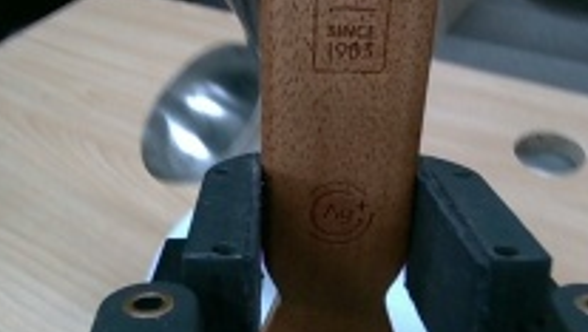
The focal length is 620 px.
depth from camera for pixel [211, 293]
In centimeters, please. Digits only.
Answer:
7.5
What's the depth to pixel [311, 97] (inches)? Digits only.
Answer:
3.6
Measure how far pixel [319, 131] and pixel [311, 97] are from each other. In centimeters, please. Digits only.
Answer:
0.5
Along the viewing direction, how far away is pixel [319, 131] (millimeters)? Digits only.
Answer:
94
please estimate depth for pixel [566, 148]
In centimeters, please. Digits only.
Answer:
46.0
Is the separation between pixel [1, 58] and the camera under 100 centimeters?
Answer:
yes
